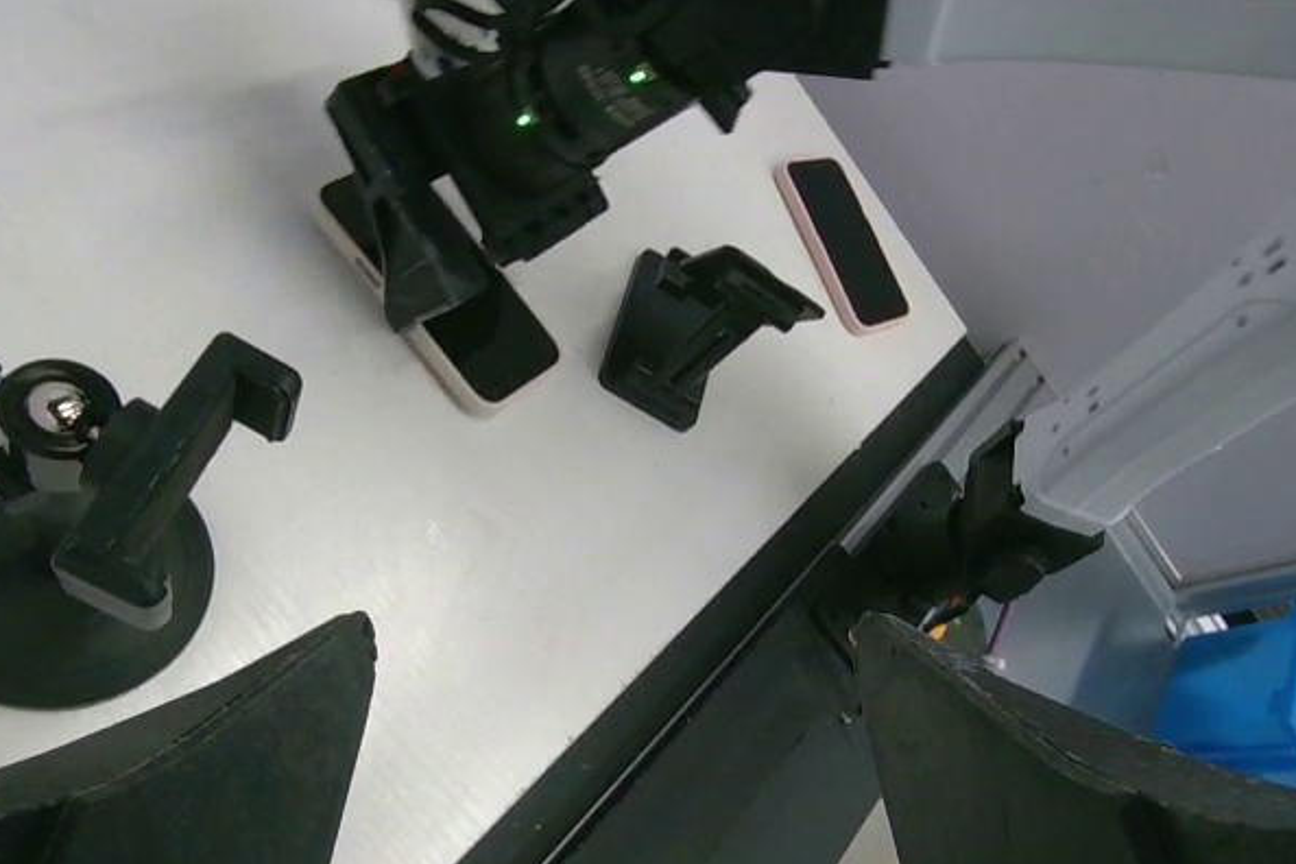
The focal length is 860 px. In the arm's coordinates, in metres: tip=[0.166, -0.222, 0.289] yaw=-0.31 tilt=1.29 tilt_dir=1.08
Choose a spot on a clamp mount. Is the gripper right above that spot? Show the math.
Clamp mount: pixel (84, 520)
Spot straight below the gripper: (288, 760)
Offset right in the picture ≈ -0.085 m
Offset up in the picture ≈ 0.034 m
Picture right, in the arm's axes = (cos(yaw), sin(yaw)) = (cos(-0.31), sin(-0.31)) = (0.952, -0.305)
Picture up, in the arm's axes = (-sin(yaw), cos(yaw)) = (0.305, 0.952)
Move = offset right × picture right + offset up × picture up = -0.085 × (0.952, -0.305) + 0.034 × (0.305, 0.952) = (-0.071, 0.058) m
Target = tip + move = (0.166, -0.222) + (-0.071, 0.058) = (0.095, -0.164) m
Length of the move = √((-0.071)² + 0.058²) = 0.092 m
Lined up (within 0.02 m)? 0.092 ≥ 0.02, so no
